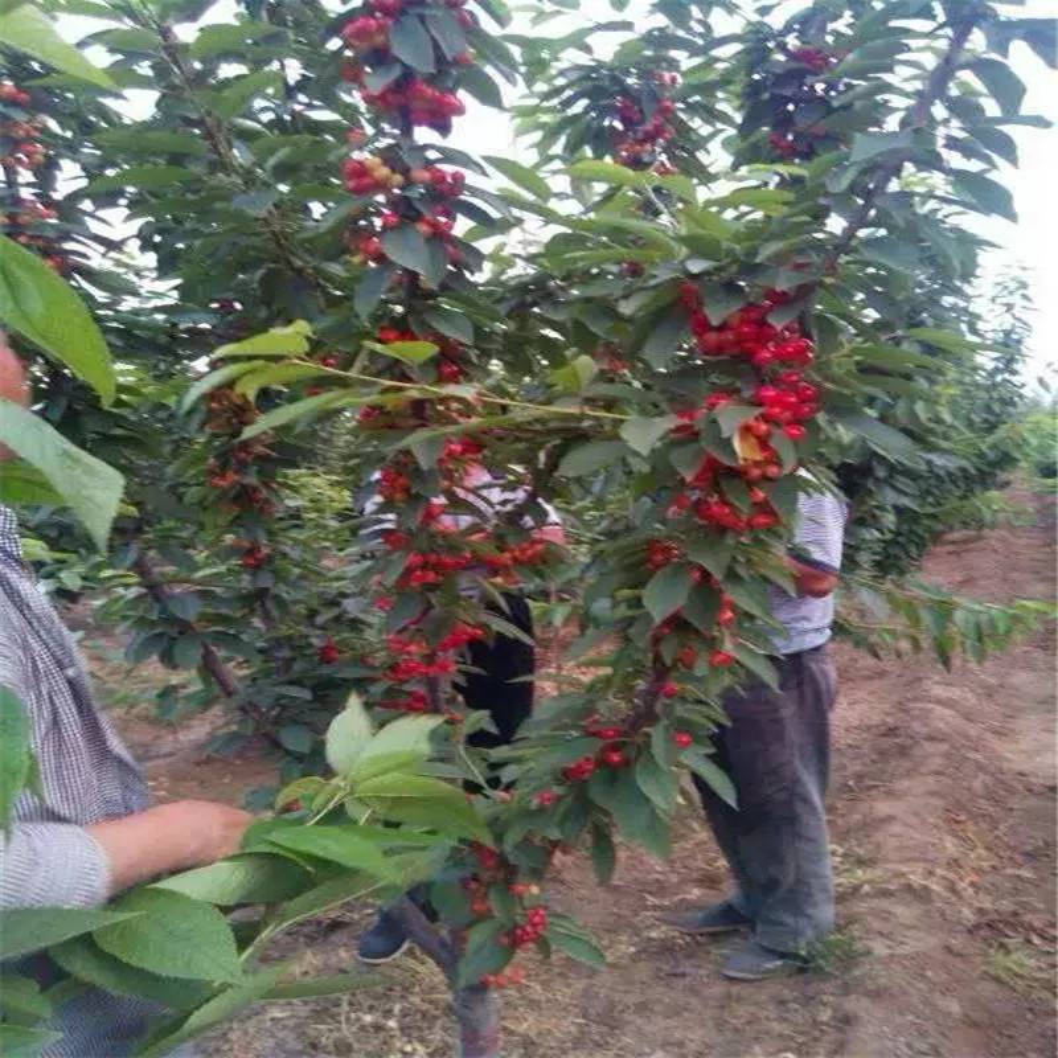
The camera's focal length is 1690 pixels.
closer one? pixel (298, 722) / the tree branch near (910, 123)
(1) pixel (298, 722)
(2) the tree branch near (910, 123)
(2) the tree branch near (910, 123)
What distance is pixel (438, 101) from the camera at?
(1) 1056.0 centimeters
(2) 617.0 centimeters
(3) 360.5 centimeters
(3) 360.5 centimeters
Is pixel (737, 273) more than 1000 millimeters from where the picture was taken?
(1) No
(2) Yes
(2) Yes
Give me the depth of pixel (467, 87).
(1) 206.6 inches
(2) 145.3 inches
(2) 145.3 inches
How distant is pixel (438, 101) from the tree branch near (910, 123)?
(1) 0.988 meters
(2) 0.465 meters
(1) 0.988 meters
